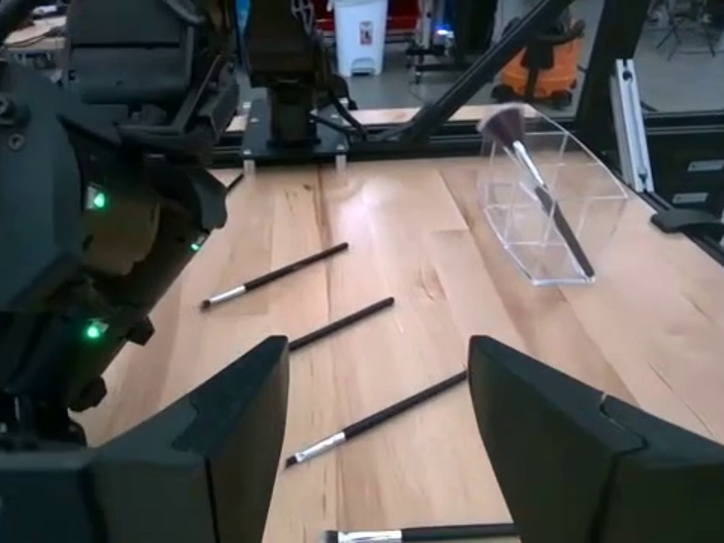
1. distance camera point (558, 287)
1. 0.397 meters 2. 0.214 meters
1
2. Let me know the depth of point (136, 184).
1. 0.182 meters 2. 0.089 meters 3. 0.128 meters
1
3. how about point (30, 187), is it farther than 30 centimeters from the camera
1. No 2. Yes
1
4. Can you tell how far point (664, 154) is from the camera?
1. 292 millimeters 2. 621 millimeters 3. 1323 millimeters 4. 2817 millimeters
2
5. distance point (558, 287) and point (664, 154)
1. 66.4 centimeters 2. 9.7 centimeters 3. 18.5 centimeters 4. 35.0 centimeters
4
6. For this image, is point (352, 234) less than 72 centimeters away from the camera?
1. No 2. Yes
2
